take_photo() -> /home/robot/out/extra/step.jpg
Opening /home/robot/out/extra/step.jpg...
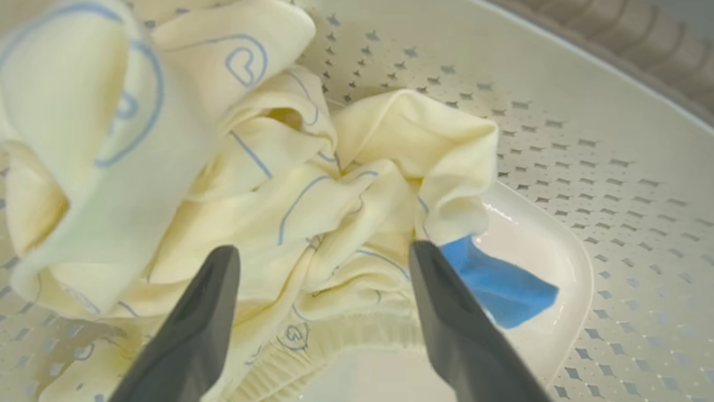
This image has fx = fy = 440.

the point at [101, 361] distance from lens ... 186 mm
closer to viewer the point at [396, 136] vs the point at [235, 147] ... the point at [235, 147]
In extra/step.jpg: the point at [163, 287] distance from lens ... 165 mm
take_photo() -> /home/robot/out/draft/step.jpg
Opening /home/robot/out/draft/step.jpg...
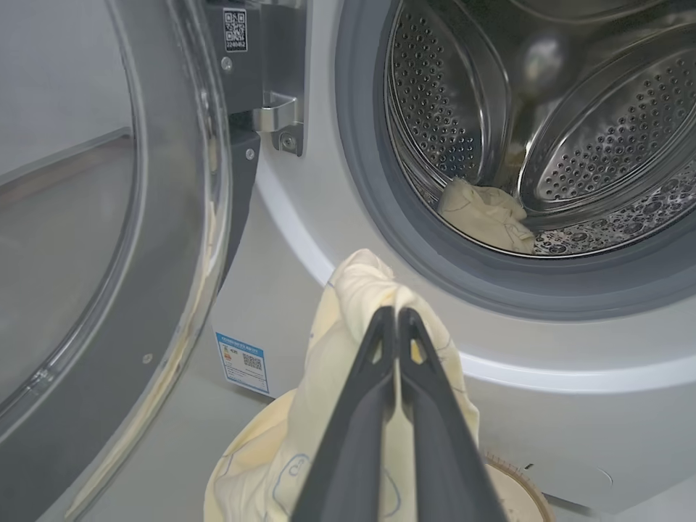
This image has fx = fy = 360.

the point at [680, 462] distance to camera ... 312 mm
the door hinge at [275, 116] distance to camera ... 234 mm
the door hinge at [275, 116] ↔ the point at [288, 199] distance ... 78 mm
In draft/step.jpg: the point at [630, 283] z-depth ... 258 mm
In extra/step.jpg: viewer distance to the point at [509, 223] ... 264 mm
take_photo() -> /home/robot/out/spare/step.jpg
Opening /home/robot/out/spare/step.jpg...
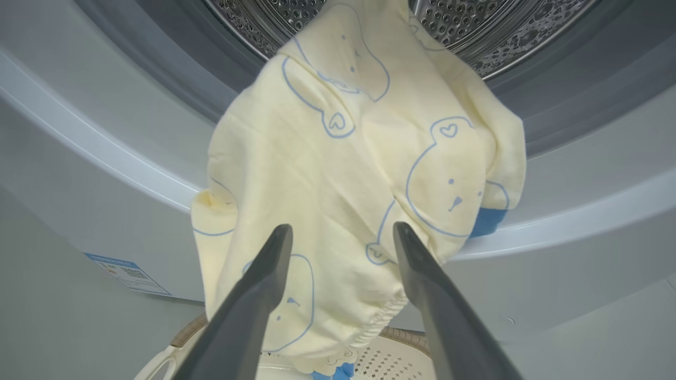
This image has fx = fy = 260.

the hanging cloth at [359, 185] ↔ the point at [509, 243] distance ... 146 mm
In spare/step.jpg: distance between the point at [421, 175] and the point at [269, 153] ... 85 mm
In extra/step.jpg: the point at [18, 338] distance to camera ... 164 mm
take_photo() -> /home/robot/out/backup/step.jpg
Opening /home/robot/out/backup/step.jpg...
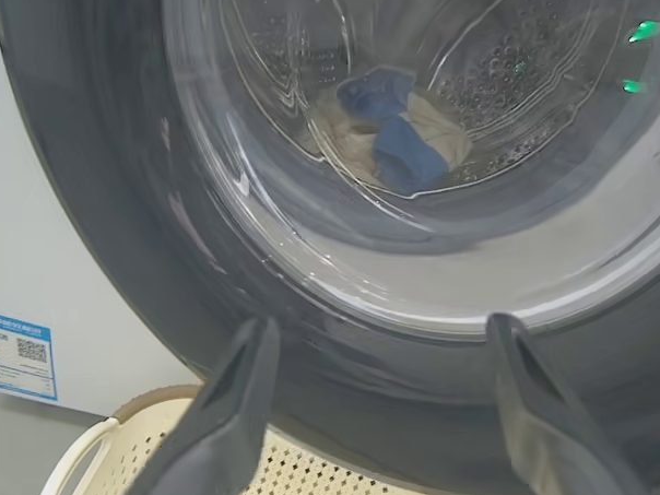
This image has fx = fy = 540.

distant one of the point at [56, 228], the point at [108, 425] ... the point at [108, 425]
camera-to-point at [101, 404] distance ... 453 mm
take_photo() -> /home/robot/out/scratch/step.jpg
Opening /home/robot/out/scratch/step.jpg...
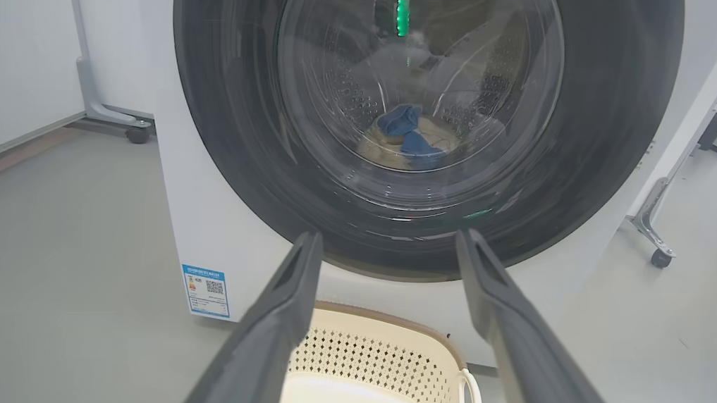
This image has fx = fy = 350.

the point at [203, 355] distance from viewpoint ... 514 mm
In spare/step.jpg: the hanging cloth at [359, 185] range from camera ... 137 mm
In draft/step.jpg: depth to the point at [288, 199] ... 300 mm
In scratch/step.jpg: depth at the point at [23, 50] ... 743 mm
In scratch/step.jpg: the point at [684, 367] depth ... 602 mm
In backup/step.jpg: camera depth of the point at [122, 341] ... 405 mm
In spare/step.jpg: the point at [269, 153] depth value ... 137 mm
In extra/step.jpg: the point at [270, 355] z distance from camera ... 221 mm
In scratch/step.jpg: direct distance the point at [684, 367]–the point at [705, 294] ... 276 mm
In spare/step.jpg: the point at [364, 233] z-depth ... 143 mm
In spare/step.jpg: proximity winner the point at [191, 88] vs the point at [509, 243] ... the point at [191, 88]
